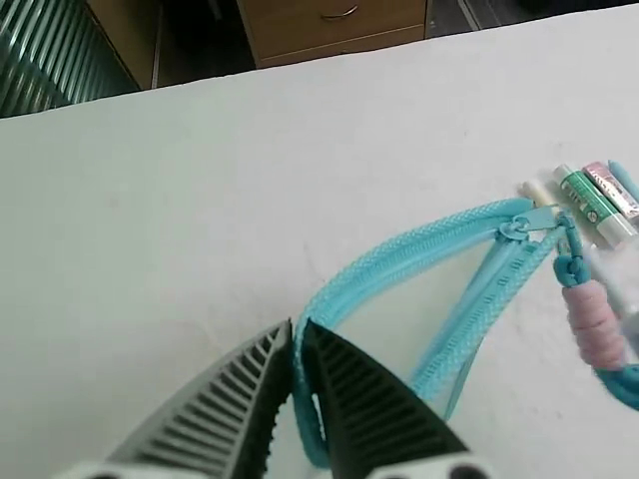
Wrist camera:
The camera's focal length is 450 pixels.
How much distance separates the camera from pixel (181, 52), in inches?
58.6 inches.
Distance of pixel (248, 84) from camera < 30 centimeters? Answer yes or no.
No.
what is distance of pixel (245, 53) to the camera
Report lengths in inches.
62.1 inches.
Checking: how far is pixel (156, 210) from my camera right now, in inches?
15.6 inches.
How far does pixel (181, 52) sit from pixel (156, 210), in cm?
128.1 centimeters.
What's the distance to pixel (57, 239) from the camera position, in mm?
393 millimeters.
